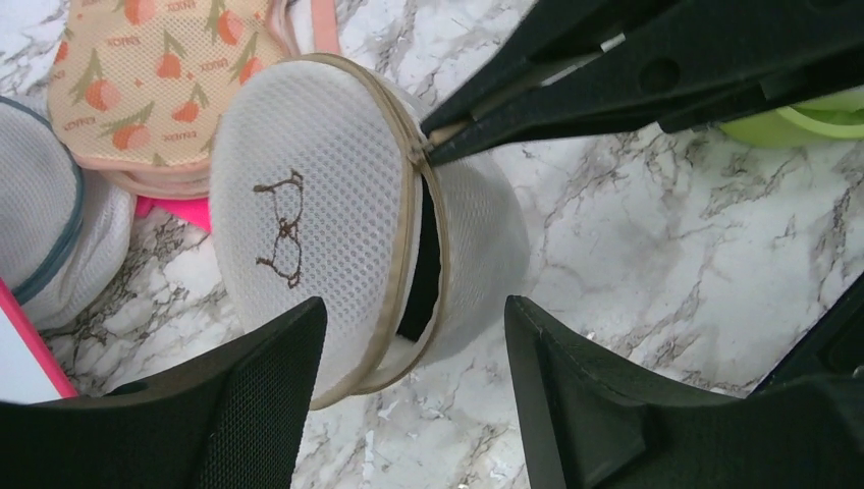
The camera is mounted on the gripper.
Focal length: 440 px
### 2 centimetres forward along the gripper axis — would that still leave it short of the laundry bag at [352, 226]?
yes

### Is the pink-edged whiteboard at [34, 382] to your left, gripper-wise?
yes

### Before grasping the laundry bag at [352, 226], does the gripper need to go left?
yes

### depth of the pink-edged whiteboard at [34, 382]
roughly 26.0 centimetres

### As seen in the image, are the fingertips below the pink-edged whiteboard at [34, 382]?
no

